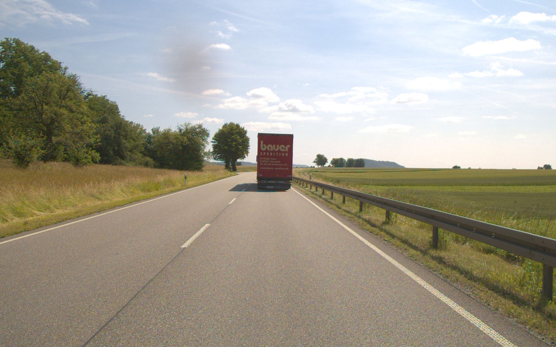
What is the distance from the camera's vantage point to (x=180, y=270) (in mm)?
7419

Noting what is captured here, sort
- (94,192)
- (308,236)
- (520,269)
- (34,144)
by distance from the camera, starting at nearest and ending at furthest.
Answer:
1. (520,269)
2. (308,236)
3. (94,192)
4. (34,144)

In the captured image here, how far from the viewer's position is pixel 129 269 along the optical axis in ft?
24.6

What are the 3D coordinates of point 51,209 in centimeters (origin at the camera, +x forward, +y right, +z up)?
(1799, -823, -124)

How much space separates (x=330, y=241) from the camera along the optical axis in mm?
10646

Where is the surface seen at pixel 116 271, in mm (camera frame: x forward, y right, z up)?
(7343, -2399, -1383)

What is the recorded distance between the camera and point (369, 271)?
7.45m

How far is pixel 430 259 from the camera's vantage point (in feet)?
27.9

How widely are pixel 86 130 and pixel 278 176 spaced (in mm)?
34146

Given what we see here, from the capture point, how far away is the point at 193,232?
11774 mm

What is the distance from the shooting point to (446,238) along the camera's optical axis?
1173cm

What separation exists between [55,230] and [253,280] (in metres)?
7.32

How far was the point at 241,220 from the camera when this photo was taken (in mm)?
14592

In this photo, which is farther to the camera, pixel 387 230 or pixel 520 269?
pixel 387 230

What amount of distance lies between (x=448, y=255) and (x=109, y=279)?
5.57 metres

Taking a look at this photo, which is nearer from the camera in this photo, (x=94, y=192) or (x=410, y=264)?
(x=410, y=264)

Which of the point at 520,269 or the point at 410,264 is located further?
the point at 410,264

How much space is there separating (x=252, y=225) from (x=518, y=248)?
26.2 ft

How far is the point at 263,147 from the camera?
3451cm

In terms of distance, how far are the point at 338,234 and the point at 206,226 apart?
357cm

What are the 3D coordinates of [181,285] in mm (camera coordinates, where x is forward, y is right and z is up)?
(6474, -1266, -1403)

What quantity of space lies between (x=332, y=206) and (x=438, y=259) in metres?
12.0

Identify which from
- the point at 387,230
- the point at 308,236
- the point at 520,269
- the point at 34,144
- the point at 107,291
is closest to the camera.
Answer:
the point at 107,291
